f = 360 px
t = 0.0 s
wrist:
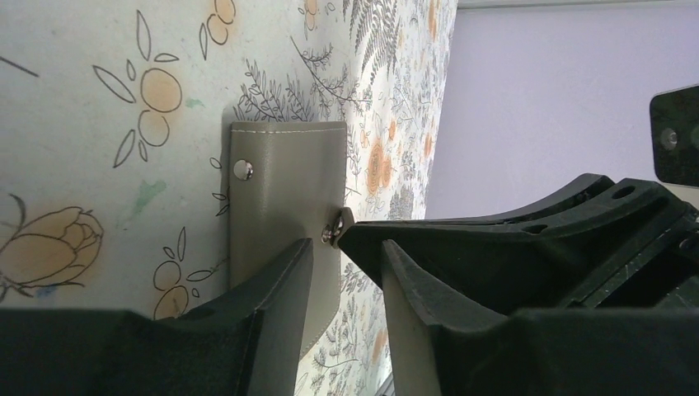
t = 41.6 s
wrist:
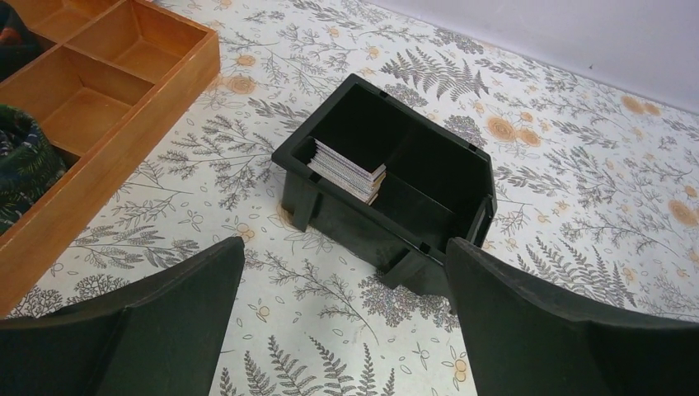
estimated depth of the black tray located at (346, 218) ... 264 millimetres.
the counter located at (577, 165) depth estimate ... 450 millimetres.
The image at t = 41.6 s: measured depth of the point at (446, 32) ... 530 millimetres.
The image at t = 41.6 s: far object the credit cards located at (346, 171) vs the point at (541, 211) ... The point at (541, 211).
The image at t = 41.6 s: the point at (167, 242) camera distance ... 275 millimetres.
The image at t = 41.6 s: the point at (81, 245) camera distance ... 258 millimetres.
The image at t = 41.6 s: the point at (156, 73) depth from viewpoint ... 351 millimetres.
